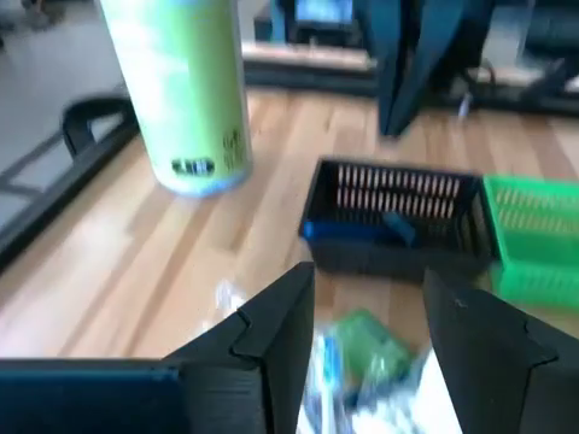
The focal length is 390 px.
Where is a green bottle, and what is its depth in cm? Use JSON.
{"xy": [176, 35], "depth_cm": 30.0}
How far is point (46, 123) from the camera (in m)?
2.164
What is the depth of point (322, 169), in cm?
36.9
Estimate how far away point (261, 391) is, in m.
0.056
